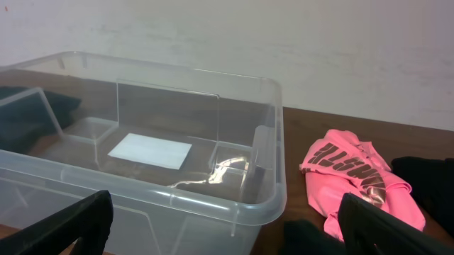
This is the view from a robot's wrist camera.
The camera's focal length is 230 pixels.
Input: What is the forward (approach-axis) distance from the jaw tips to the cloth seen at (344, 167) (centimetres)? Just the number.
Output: 20.8
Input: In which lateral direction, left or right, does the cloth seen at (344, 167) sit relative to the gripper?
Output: right
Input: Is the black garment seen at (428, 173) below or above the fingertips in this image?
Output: above
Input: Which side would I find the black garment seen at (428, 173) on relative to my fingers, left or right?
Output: right
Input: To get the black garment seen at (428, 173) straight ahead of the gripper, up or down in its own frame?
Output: down
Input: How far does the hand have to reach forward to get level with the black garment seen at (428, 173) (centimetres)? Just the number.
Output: 22.5
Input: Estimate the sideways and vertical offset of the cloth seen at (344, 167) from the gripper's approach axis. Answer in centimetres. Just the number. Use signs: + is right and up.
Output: (17.3, -12.2)
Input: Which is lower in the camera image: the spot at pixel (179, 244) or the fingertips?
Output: the spot at pixel (179, 244)
